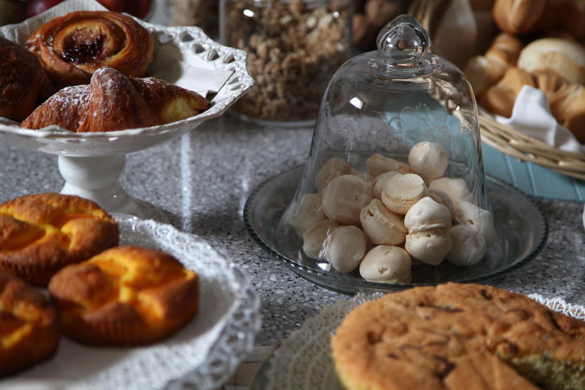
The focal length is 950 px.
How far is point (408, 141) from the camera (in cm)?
81.5
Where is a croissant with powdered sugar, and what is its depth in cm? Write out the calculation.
Location: (116, 104)
Edges: (23, 121), (205, 99)
Size in the image = √((205 - 23)² + (121 - 99)²) = 183 px
Real size ≈ 15.0 cm
Distance from the camera = focal length · real size / size in the image = 950 · 15.0 / 183 = 77.9 cm
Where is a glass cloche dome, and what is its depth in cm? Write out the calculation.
Location: (393, 169)
Edges: (384, 282), (408, 17)
Size in the image = √((408 - 384)² + (282 - 17)²) = 266 px
Real size ≈ 22.7 cm
Distance from the camera = focal length · real size / size in the image = 950 · 22.7 / 266 = 81.1 cm
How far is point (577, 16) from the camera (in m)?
1.132
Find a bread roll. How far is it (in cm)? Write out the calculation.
Location: (493, 63)
Edges: (471, 87), (516, 38)
Size in the image = √((516 - 471)² + (87 - 38)²) = 67 px
Real size ≈ 7.6 cm
Distance from the camera = focal length · real size / size in the image = 950 · 7.6 / 67 = 107.8 cm
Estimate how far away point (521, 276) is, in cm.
81.7
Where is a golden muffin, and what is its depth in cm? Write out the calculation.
Location: (124, 296)
Edges: (56, 302), (198, 290)
Size in the image = √((198 - 56)² + (302 - 290)²) = 143 px
Real size ≈ 9.4 cm
Distance from the camera = focal length · real size / size in the image = 950 · 9.4 / 143 = 62.4 cm
